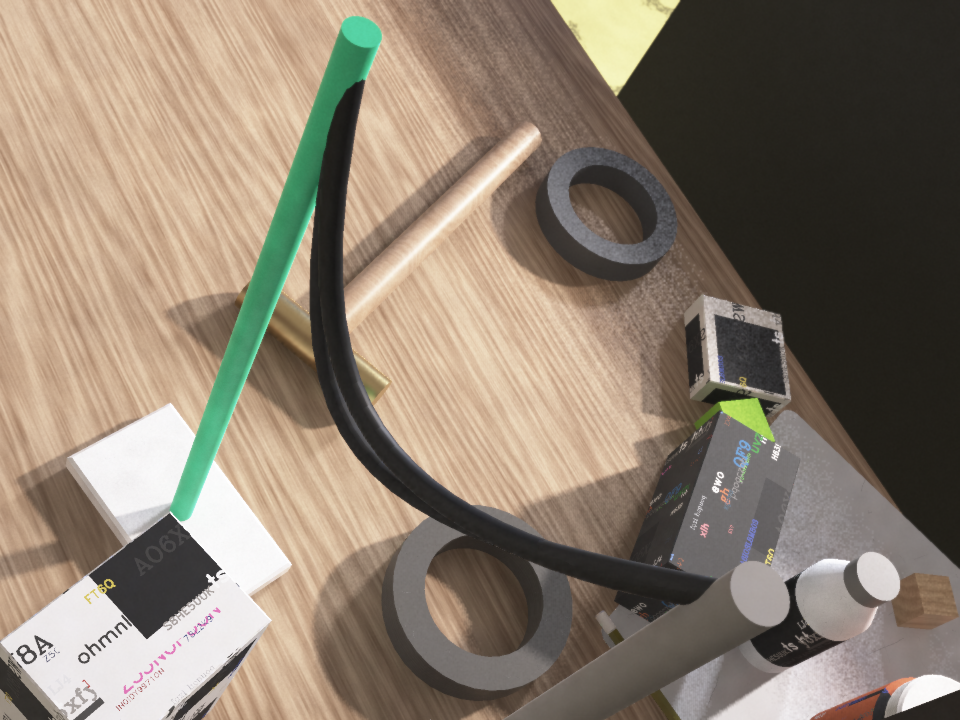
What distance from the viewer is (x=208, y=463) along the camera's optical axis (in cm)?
59.7

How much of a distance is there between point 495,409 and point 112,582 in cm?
35.3

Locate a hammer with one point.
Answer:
[405, 254]

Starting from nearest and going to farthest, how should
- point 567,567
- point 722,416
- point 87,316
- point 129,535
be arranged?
point 567,567, point 129,535, point 87,316, point 722,416

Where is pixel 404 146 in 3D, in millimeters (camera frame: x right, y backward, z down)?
(-57, -882, -162)

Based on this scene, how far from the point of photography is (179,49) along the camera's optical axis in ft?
2.79

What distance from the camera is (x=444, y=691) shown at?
2.218ft

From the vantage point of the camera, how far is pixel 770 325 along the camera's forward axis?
2.903 ft

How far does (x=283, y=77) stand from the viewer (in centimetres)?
87.3

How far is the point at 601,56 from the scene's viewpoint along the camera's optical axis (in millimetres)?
2230

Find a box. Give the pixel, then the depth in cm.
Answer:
[736,354], 85.7 cm

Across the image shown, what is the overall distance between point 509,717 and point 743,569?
0.18m

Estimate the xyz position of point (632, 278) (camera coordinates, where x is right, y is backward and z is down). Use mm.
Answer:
(118, -894, -63)

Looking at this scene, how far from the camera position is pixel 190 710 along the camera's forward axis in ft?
1.75

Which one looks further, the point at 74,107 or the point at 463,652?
the point at 74,107

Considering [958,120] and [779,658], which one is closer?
[779,658]

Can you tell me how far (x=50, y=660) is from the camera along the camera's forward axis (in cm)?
46.1

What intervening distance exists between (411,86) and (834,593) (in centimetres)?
49.8

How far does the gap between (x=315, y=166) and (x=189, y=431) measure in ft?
1.08
